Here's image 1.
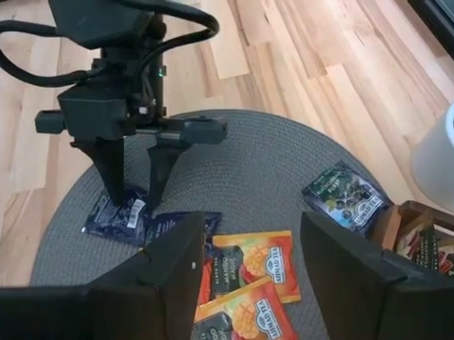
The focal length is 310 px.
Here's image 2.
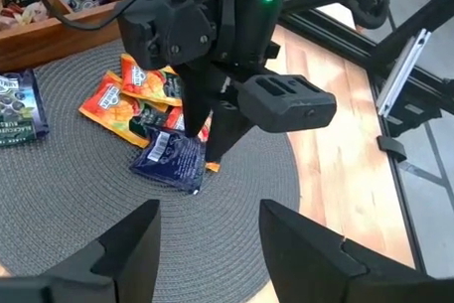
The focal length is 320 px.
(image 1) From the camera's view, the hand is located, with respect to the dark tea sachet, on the left.
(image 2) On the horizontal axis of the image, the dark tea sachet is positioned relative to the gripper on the left.
